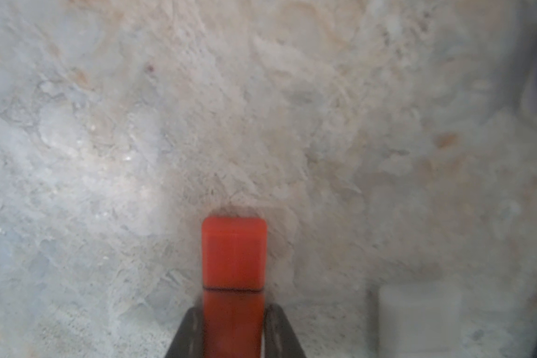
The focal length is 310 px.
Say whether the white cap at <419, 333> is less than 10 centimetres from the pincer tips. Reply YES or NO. YES
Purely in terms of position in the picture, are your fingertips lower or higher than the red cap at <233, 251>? lower
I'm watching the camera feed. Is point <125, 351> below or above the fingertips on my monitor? below
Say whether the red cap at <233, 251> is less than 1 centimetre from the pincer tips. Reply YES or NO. NO
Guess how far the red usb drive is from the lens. 8.6 centimetres
